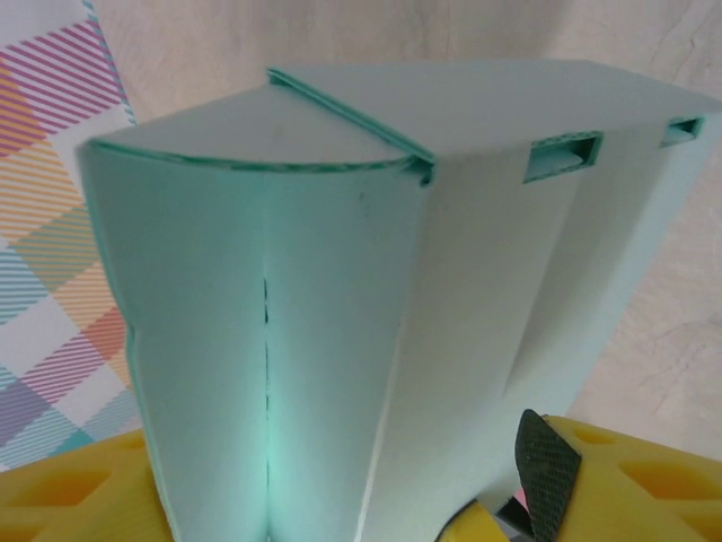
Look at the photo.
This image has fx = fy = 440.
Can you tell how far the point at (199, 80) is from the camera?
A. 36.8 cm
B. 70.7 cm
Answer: A
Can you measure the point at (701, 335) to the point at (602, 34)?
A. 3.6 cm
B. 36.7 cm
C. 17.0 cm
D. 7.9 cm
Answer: C
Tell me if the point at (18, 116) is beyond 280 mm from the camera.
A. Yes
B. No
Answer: A
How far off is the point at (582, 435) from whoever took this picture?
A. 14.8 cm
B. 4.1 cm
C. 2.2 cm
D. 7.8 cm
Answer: D
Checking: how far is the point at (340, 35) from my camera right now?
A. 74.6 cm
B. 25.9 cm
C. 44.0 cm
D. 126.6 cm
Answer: B
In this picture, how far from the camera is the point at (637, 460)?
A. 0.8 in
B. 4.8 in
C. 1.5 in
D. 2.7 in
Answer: D
